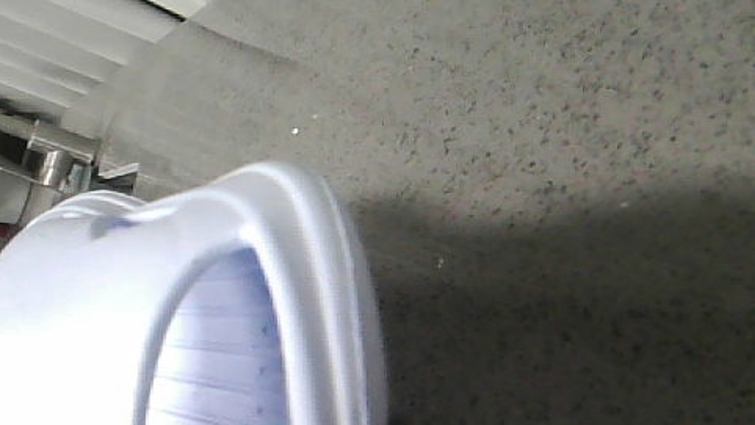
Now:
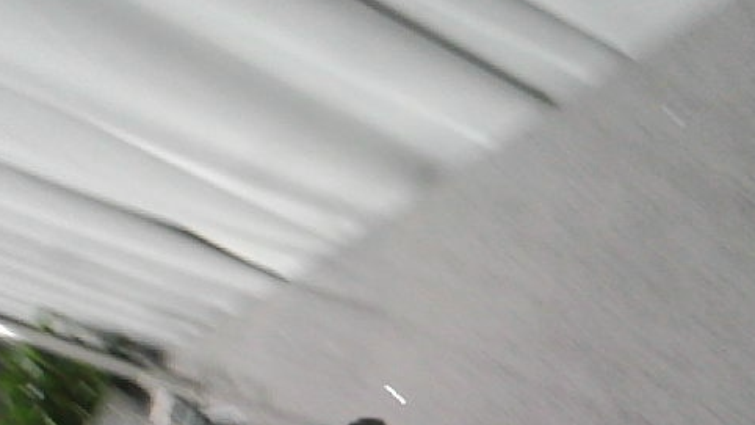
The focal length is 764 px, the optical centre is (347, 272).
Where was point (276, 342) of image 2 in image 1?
[175, 87]
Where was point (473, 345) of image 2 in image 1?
[403, 47]
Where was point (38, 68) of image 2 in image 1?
out of view
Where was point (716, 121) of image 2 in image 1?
out of view
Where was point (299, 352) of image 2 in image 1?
[202, 92]
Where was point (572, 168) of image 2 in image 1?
out of view
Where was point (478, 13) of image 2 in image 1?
out of view
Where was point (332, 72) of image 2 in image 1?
out of view
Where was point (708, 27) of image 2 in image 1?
out of view
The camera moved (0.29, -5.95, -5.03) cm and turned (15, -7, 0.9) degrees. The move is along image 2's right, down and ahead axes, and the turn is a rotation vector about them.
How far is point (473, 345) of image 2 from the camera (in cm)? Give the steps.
Same point in image 1: (403, 47)
Lens distortion: small
Without the rotation = (403, 47) rotated by (-15, 7, -0.9) degrees = (492, 250)
Shift in y = 250 - 345 = -95 px
Pixels from centre = 250 - 272 = -22 px
Depth = (focal length * move down - pixels from centre * move ahead) / shift = (764 * (-5.95) - (-22) * (-5.03)) / (-95) = (-4545.8 - 110.66) / (-95) = -4656.46 / (-95) = 49.0 cm
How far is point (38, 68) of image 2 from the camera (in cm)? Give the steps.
Same point in image 1: out of view, so can't triangulate
Depth by eye: about 69.2 cm
